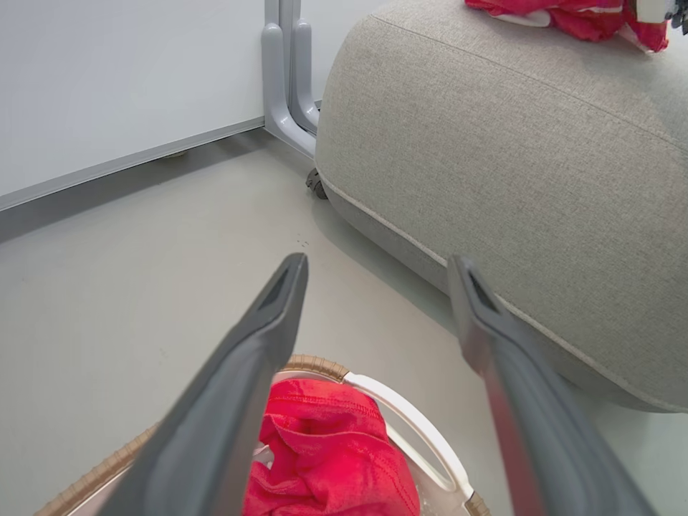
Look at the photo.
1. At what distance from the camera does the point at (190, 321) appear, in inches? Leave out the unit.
17.5
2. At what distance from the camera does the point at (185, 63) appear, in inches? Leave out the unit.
19.9
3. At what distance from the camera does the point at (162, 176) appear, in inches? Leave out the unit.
24.5
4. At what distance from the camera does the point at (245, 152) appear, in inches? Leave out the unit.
27.8
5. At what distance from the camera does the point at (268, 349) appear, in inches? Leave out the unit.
3.1
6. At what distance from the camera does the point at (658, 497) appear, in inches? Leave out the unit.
14.4
